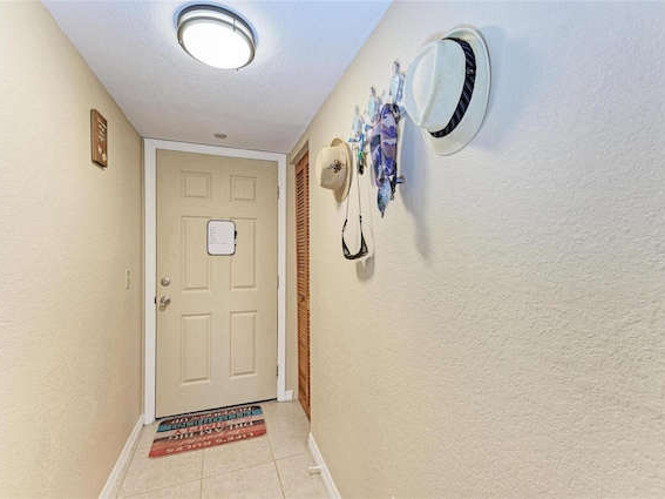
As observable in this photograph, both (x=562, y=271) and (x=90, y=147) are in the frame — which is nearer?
(x=562, y=271)

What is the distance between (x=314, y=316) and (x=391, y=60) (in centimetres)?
129

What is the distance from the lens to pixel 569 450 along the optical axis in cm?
50

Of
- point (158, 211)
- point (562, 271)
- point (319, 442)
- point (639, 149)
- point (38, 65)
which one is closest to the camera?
point (639, 149)

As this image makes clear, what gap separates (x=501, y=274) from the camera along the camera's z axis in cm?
61

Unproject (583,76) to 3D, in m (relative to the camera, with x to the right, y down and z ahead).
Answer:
(0.39, -0.27, 0.48)

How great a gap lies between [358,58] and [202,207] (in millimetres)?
1510

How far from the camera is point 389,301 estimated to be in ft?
3.20

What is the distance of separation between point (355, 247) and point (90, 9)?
1.24 metres

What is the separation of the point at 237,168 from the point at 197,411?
185 cm

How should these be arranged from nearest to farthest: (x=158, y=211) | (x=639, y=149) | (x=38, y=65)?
(x=639, y=149), (x=38, y=65), (x=158, y=211)

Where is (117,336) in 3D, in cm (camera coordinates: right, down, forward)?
(-118, 48, 157)

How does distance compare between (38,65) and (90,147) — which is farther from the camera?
(90,147)

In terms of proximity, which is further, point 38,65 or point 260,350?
point 260,350

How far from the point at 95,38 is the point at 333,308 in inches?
57.5

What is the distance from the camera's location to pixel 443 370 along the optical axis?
757 mm

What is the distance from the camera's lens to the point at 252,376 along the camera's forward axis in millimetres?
2304

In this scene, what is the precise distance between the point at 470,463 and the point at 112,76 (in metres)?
1.96

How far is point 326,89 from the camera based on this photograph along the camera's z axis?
1.46 metres

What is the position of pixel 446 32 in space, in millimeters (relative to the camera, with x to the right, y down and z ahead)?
(280, -537, 739)

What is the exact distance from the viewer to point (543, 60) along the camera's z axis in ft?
1.75

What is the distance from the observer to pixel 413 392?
0.87 meters

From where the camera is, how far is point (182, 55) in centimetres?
118
